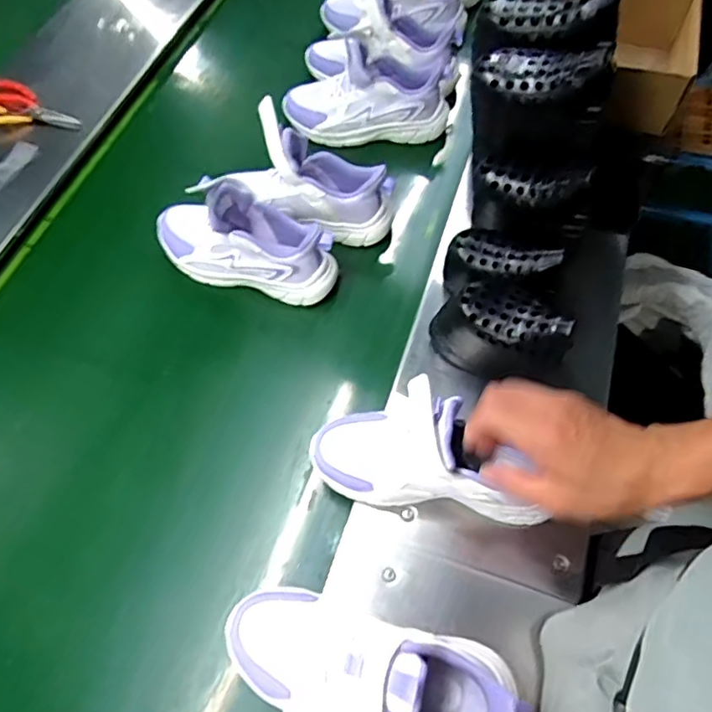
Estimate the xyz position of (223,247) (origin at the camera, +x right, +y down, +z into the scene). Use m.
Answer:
(-0.168, -0.138, 0.709)

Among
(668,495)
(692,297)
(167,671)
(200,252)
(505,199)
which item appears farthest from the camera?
(692,297)

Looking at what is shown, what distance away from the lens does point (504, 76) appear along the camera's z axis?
593 millimetres

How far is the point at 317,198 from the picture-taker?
2.345 ft

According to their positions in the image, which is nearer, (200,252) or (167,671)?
(167,671)

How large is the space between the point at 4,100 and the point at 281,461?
28.37 inches

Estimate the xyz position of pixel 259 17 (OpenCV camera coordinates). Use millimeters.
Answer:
(-193, -675, 1094)

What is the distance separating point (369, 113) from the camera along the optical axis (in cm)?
82.3

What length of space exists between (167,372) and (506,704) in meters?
0.494

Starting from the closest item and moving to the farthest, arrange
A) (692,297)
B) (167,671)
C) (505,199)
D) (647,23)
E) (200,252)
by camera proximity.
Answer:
(167,671)
(505,199)
(200,252)
(647,23)
(692,297)

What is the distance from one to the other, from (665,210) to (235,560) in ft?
3.215

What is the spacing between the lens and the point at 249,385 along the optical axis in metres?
0.702

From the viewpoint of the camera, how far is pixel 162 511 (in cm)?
63.3

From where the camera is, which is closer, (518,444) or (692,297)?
(518,444)

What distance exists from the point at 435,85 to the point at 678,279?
654mm

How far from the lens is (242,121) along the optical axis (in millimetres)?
993

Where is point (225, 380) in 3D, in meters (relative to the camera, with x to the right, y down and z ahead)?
(-0.161, 0.030, 0.698)

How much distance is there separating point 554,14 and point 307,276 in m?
0.407

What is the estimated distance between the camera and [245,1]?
3.643 ft

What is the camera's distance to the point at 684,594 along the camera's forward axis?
0.315 metres

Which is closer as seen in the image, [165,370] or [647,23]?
[165,370]

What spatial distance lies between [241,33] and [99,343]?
721 millimetres

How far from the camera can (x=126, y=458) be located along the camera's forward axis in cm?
65.7
